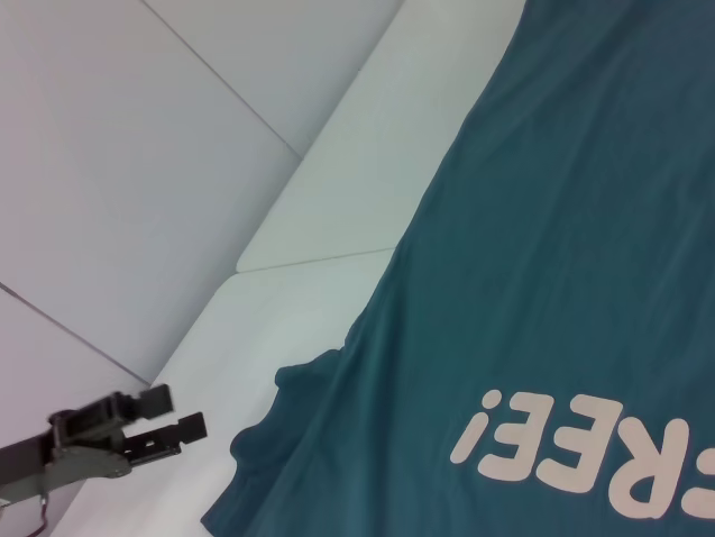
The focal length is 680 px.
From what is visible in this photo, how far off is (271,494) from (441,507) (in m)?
0.160

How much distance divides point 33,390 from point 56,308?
9.5 centimetres

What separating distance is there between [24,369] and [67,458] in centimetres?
33.7

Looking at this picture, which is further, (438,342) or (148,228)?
(148,228)

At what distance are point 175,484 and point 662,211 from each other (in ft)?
1.560

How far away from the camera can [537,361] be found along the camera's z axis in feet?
1.335

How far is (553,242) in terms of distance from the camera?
0.467 metres

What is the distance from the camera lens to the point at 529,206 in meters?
0.514

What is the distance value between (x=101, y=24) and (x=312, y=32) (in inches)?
12.37

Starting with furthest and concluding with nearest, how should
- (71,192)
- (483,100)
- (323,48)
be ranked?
(323,48) → (71,192) → (483,100)

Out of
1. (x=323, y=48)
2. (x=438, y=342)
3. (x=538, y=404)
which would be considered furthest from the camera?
(x=323, y=48)

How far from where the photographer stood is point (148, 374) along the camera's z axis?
2.833ft

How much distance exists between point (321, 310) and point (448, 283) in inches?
6.46

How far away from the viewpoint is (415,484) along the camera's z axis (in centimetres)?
41.0

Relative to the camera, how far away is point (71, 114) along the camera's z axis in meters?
0.802

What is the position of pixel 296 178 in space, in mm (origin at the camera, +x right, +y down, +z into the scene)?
(-86, -128, 961)

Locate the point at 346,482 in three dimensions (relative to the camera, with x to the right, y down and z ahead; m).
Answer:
(-0.007, 0.141, 0.449)

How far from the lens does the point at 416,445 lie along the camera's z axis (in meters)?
0.431

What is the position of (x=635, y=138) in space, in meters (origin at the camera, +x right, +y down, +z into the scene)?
(0.195, -0.091, 0.479)

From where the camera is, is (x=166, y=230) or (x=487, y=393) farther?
(x=166, y=230)

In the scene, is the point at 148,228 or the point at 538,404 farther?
the point at 148,228

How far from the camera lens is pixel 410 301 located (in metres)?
0.543

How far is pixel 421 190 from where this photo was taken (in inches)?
26.00
